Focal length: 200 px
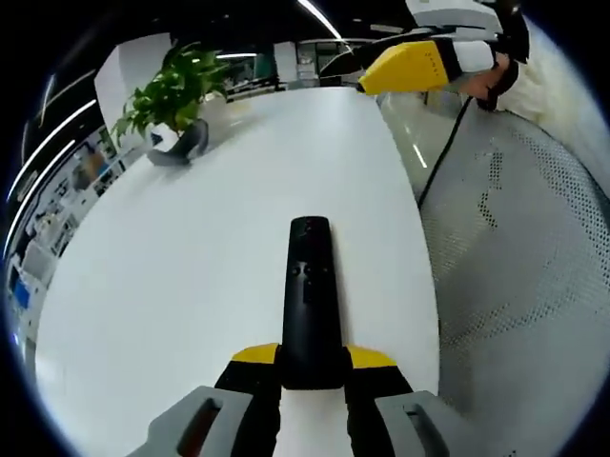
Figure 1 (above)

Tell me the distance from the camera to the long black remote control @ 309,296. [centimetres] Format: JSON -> {"answer_cm": 12.3}
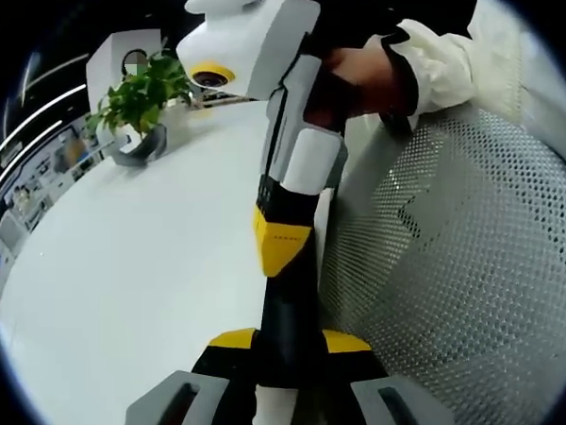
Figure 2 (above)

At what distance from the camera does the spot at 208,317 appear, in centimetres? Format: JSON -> {"answer_cm": 13.1}
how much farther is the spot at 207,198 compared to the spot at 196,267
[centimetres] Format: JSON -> {"answer_cm": 9.2}
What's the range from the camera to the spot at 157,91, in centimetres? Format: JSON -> {"answer_cm": 38.5}
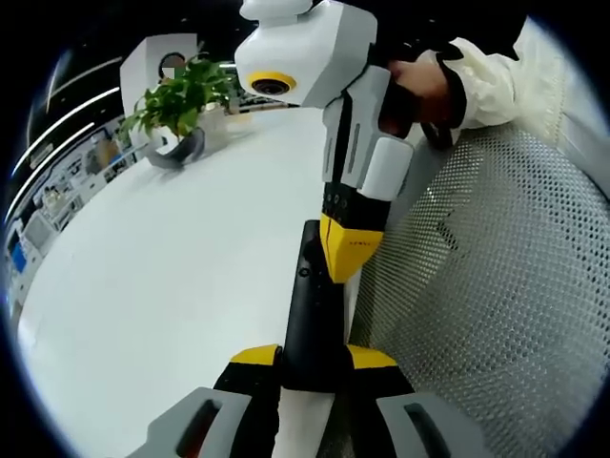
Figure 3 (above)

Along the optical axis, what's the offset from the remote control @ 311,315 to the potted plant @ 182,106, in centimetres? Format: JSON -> {"answer_cm": 23.3}
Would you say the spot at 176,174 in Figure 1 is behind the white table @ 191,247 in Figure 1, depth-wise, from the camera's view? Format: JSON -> {"answer": true}
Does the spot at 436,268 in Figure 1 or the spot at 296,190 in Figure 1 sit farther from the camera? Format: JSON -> {"answer": "spot at 296,190 in Figure 1"}
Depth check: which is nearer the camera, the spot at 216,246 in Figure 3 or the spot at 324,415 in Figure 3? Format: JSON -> {"answer": "spot at 324,415 in Figure 3"}
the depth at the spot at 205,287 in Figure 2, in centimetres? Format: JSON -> {"answer_cm": 15.2}
